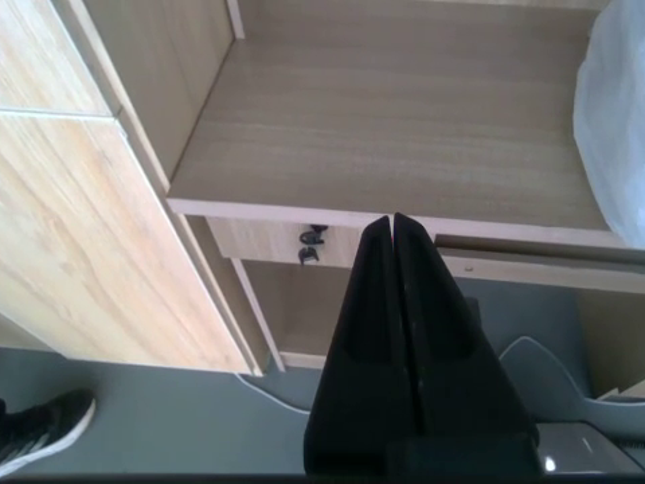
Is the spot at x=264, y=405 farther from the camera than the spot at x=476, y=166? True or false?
true
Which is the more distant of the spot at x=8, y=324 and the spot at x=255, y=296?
the spot at x=8, y=324
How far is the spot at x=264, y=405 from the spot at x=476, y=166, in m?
about 0.845 meters
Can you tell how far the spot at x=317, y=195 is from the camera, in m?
about 0.523 meters
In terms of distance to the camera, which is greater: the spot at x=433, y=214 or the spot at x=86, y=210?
the spot at x=86, y=210
